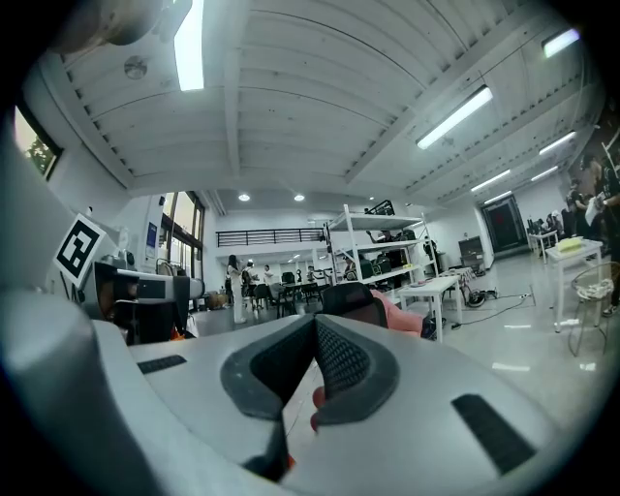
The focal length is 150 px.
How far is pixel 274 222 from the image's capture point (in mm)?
7593

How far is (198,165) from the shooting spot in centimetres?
173.5

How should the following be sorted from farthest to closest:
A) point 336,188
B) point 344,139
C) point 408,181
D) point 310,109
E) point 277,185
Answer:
point 408,181, point 336,188, point 277,185, point 344,139, point 310,109

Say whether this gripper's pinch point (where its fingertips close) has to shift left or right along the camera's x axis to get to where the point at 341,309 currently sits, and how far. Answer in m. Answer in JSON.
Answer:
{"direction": "right", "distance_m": 0.174}

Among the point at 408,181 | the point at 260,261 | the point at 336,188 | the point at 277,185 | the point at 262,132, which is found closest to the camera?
the point at 262,132

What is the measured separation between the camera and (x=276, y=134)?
1587 millimetres

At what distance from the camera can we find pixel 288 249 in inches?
288.79

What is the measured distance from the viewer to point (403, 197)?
333.1 cm

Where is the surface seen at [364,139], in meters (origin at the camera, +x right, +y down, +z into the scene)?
(0.731, -1.503, 1.817)

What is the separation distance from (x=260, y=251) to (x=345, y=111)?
6.707 metres

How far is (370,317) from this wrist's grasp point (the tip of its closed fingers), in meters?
0.950

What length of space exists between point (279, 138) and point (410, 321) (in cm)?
262.5

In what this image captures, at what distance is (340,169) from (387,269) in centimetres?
189.1

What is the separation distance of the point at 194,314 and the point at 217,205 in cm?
513.2

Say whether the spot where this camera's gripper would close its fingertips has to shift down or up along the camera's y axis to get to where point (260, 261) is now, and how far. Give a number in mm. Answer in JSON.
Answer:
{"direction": "down", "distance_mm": 904}

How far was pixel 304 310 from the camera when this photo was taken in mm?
3910

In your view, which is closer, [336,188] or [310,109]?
[310,109]

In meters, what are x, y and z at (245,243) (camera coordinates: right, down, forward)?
(-3.472, 0.042, 6.945)

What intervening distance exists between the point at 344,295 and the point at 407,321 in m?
0.943

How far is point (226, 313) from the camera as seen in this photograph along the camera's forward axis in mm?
4052

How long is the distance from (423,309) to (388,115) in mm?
3104

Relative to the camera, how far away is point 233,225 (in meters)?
7.082

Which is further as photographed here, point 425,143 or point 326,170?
point 326,170

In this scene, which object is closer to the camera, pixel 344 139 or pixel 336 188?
pixel 344 139

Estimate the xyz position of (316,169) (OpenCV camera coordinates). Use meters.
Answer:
(0.029, -1.289, 2.393)

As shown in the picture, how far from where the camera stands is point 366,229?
8.779ft

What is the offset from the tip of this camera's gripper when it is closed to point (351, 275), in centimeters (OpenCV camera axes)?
(49.3, 38.3, 177.6)
